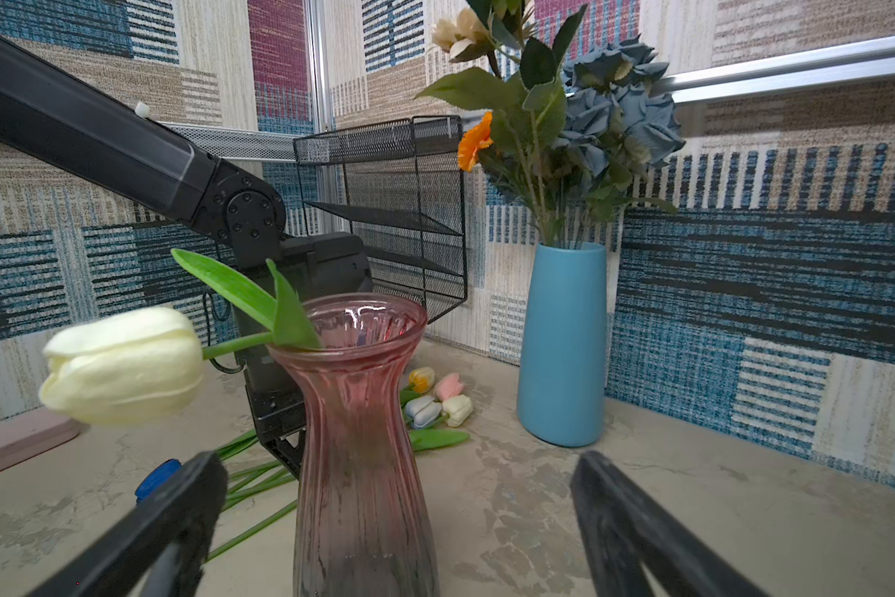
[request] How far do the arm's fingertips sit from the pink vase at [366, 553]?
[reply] 159 mm
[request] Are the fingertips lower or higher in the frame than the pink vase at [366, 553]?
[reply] Higher
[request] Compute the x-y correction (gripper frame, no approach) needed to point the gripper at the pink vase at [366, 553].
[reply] Left: 17 mm / down: 146 mm
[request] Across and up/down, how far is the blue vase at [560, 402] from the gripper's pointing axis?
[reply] Right: 187 mm / down: 224 mm
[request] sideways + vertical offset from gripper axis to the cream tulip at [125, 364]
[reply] Left: 83 mm / up: 13 mm
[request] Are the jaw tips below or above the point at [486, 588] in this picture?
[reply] Above
